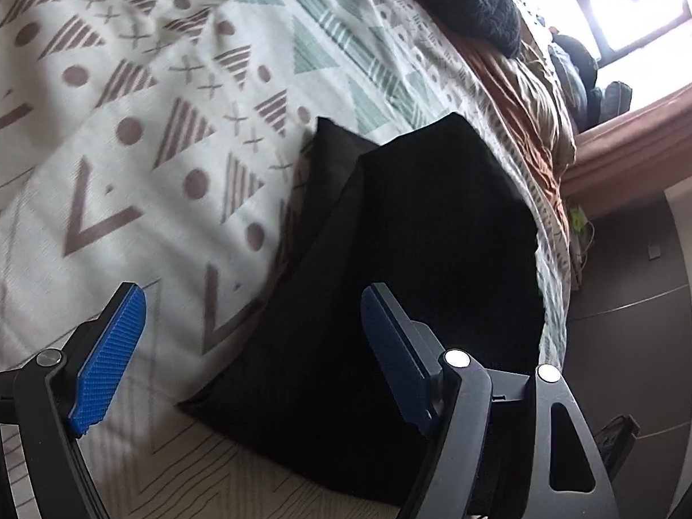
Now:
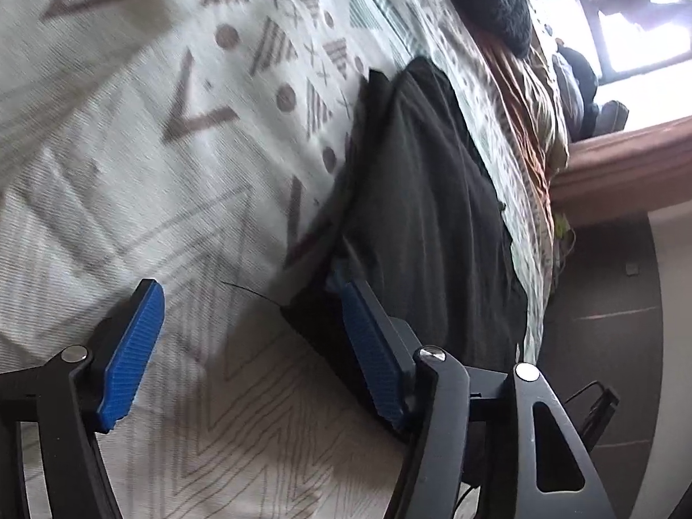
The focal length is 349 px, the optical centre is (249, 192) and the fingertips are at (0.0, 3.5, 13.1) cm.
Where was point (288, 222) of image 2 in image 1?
[204, 309]
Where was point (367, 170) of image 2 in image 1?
[317, 229]
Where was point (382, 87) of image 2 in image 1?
[329, 139]
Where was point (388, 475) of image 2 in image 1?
out of view
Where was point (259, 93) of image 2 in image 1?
[164, 186]
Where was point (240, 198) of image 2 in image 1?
[149, 292]
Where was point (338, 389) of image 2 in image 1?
[272, 464]
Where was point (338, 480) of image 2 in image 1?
out of view
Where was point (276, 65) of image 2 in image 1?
[184, 151]
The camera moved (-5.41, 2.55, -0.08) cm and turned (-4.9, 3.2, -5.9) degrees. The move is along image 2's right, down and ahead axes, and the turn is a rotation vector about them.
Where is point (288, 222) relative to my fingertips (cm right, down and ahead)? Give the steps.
Same point in image 1: (204, 309)
Lens distortion: small
Corrected for the turn = (204, 309) rotated by (4.9, -3.2, 5.9) degrees = (175, 272)
Parallax in x = 175 - 288 = -113 px
Pixels from centre = 175 - 249 = -74 px
Depth = (focal length * move right - pixels from centre * move ahead) / parallax = (349 * (-5.41) - (-74) * (-0.08)) / (-113) = (-1888.09 - 5.92) / (-113) = -1894.01 / (-113) = 16.8 cm
Right of the camera = (x - centre x) * depth / focal length = (288 - 249) * 16.8 / 349 = 1.9 cm
Down from the camera = (y - centre y) * depth / focal length = (222 - 192) * 16.8 / 349 = 1.4 cm
From the fingertips = (right, down, depth) - fingertips = (1.9, 1.4, 16.8) - (0.0, 3.5, 13.1) = (1.9, -2.1, 3.7) cm
Between the fingers? no
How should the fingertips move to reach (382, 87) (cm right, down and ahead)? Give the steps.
Same point in image 1: (329, 139)
Lens distortion: too large to triangulate
Depth: about 24.7 cm
Right of the camera: about 10.2 cm
Down from the camera: about -8.1 cm
From the fingertips = (right, down, depth) - fingertips = (10.2, -8.1, 24.7) - (0.0, 3.5, 13.1) = (10.2, -11.6, 11.6) cm
Between the fingers? no
